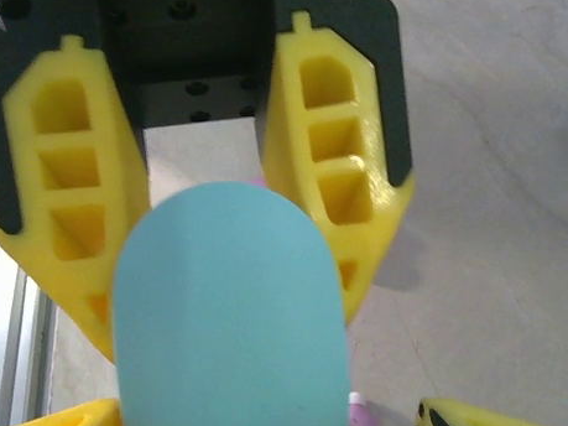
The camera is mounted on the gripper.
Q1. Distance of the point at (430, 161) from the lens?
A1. 40.2 centimetres

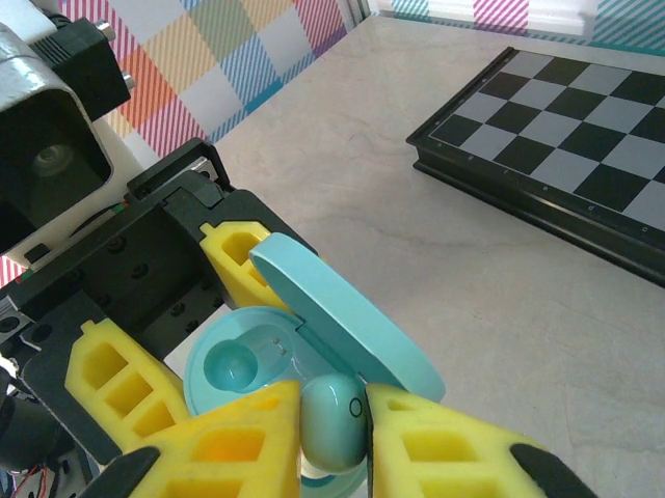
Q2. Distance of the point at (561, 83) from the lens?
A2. 41.6 centimetres

